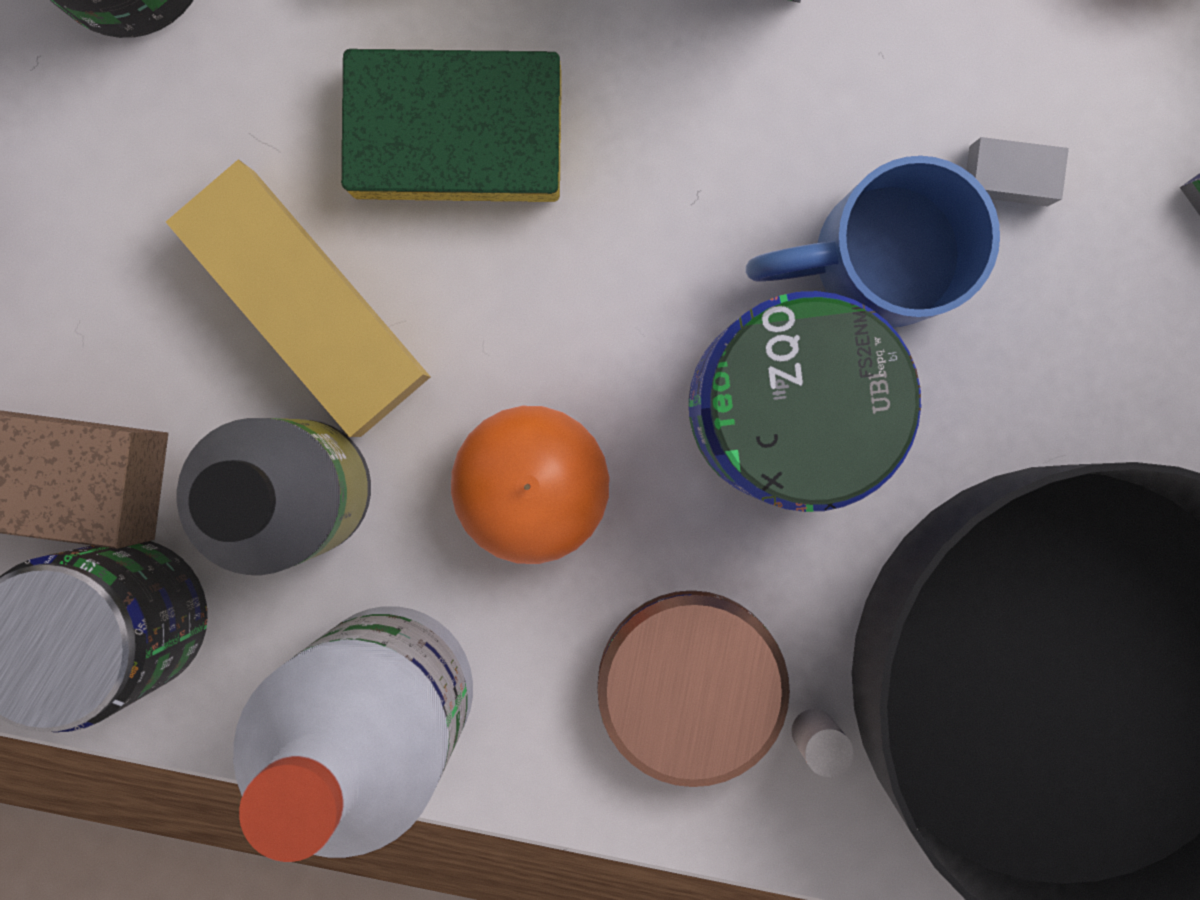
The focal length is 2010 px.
Measured from the camera, the mug at (900, 242) is 916 mm away.
A string stretched from the block at (1019, 170) to the mug at (900, 242) would measure 62 mm.
The range from the camera to the sponge at (451, 125) is 881 mm.
The estimated depth of the block at (1019, 170) from the camera is 892 mm.
The image puts the jar at (94, 632) at a depth of 773 mm.
